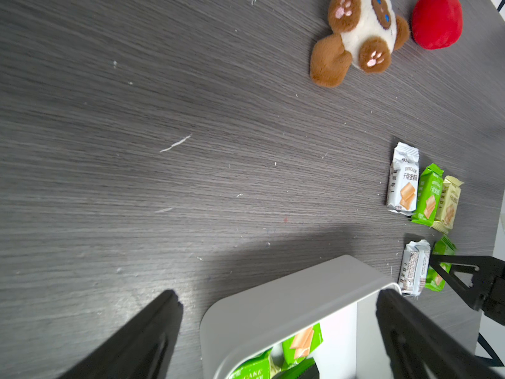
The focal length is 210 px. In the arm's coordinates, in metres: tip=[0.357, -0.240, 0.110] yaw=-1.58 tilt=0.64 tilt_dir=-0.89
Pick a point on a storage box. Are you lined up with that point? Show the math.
Storage box: at (329, 294)
Where the gripper would land if lowered vertically: (216, 241)
Offset right in the image ~ 0.083 m
Offset up in the image ~ -0.044 m
Image right, in the arm's axes = (cos(yaw), sin(yaw)) = (cos(-1.58), sin(-1.58)) = (-0.009, -1.000)
Image up, in the arm's axes = (-sin(yaw), cos(yaw)) = (1.000, -0.009)
Move = offset right * image right + offset up * image up = 0.083 * (-0.009, -1.000) + (-0.044) * (1.000, -0.009) = (-0.045, -0.083) m
Target = tip + move = (0.357, -0.240) + (-0.045, -0.083) = (0.312, -0.323) m
Length of the move = sqrt((-0.045)**2 + (-0.083)**2) = 0.094 m
Lined up (within 0.02 m)? 0.094 >= 0.02, so no
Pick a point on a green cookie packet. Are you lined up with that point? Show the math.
Green cookie packet: at (430, 180)
Where the gripper would land if lowered vertically: (216, 241)
Offset right in the image ~ 0.296 m
Offset up in the image ~ 0.038 m
Image right, in the arm's axes = (cos(yaw), sin(yaw)) = (cos(-1.58), sin(-1.58)) = (-0.009, -1.000)
Image up, in the arm's axes = (-sin(yaw), cos(yaw)) = (1.000, -0.009)
Move = offset right * image right + offset up * image up = 0.296 * (-0.009, -1.000) + 0.038 * (1.000, -0.009) = (0.035, -0.296) m
Target = tip + move = (0.357, -0.240) + (0.035, -0.296) = (0.392, -0.536) m
Length of the move = sqrt(0.035**2 + (-0.296)**2) = 0.298 m
Lined up (within 0.02 m)? 0.298 >= 0.02, so no
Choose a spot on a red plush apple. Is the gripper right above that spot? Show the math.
Red plush apple: at (436, 24)
Where the gripper would land if lowered vertically: (216, 241)
Offset right in the image ~ 0.257 m
Offset up in the image ~ 0.213 m
Image right, in the arm's axes = (cos(yaw), sin(yaw)) = (cos(-1.58), sin(-1.58)) = (-0.009, -1.000)
Image up, in the arm's axes = (-sin(yaw), cos(yaw)) = (1.000, -0.009)
Move = offset right * image right + offset up * image up = 0.257 * (-0.009, -1.000) + 0.213 * (1.000, -0.009) = (0.211, -0.259) m
Target = tip + move = (0.357, -0.240) + (0.211, -0.259) = (0.568, -0.499) m
Length of the move = sqrt(0.211**2 + (-0.259)**2) = 0.334 m
Lined up (within 0.02 m)? 0.334 >= 0.02, so no
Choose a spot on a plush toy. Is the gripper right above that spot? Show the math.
Plush toy: at (371, 32)
Where the gripper would land if lowered vertically: (216, 241)
Offset right in the image ~ 0.131 m
Offset up in the image ~ 0.169 m
Image right, in the arm's axes = (cos(yaw), sin(yaw)) = (cos(-1.58), sin(-1.58)) = (-0.009, -1.000)
Image up, in the arm's axes = (-sin(yaw), cos(yaw)) = (1.000, -0.009)
Move = offset right * image right + offset up * image up = 0.131 * (-0.009, -1.000) + 0.169 * (1.000, -0.009) = (0.168, -0.133) m
Target = tip + move = (0.357, -0.240) + (0.168, -0.133) = (0.525, -0.373) m
Length of the move = sqrt(0.168**2 + (-0.133)**2) = 0.214 m
Lined up (within 0.02 m)? 0.214 >= 0.02, so no
